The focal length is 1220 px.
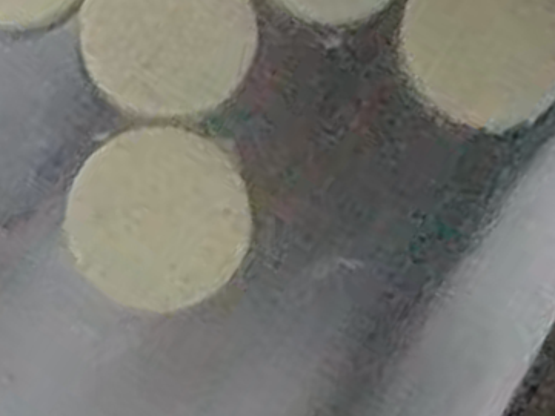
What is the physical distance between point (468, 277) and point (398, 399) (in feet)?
0.39

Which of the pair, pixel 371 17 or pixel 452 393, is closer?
pixel 371 17

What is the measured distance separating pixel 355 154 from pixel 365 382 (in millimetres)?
381

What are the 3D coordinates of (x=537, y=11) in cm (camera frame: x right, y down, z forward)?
(14.8, -11.3, 70.9)

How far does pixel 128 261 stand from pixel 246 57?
136mm

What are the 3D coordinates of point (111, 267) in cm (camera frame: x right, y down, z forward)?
(-9.0, 3.3, 66.0)

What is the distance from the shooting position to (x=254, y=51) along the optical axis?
27.51 inches

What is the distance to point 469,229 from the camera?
106.8 centimetres

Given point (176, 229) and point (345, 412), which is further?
point (345, 412)

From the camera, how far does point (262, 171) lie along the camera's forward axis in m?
0.69

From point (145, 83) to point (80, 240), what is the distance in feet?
0.32

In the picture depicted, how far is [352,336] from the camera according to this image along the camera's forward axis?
3.559 ft

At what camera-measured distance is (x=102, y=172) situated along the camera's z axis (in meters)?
0.67

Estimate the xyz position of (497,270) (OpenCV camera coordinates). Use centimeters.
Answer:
(18.1, 5.1, 104.1)

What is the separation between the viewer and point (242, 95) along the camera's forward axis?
694mm

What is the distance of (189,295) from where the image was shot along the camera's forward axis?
2.181 ft

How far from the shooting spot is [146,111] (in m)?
0.68

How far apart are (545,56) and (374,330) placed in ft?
1.39

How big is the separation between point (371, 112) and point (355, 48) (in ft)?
0.13

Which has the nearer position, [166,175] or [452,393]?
[166,175]

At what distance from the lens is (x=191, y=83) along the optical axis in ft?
2.26
